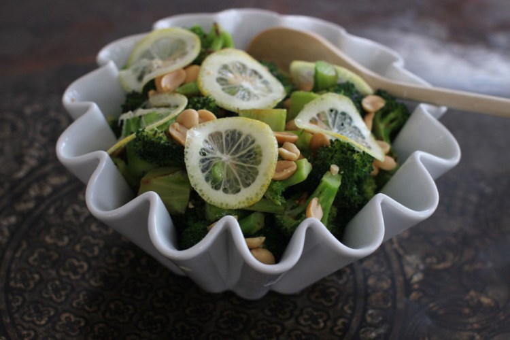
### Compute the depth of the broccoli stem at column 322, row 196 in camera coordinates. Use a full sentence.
Along the camera's viewing axis, the broccoli stem at column 322, row 196 is 37.5 cm out.

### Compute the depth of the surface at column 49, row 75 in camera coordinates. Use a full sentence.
Along the camera's viewing axis, the surface at column 49, row 75 is 54.9 cm out.

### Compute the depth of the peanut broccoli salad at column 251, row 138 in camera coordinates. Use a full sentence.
Along the camera's viewing axis, the peanut broccoli salad at column 251, row 138 is 36.7 cm out.

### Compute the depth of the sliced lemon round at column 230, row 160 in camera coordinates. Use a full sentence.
Along the camera's viewing axis, the sliced lemon round at column 230, row 160 is 36.7 cm out.

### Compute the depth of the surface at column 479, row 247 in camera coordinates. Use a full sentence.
Along the camera's viewing axis, the surface at column 479, row 247 is 44.3 cm out.

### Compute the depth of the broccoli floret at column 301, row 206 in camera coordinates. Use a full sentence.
Along the camera's viewing axis, the broccoli floret at column 301, row 206 is 38.0 cm out.

